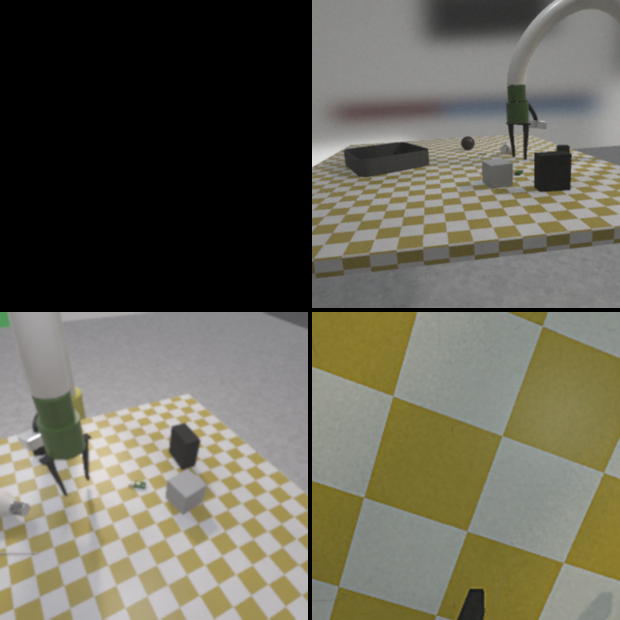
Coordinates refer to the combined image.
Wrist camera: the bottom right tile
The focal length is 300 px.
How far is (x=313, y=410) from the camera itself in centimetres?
11.2

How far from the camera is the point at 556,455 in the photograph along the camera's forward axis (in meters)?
0.100

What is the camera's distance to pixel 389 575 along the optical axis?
12.7 centimetres

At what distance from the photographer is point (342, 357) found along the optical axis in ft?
0.343
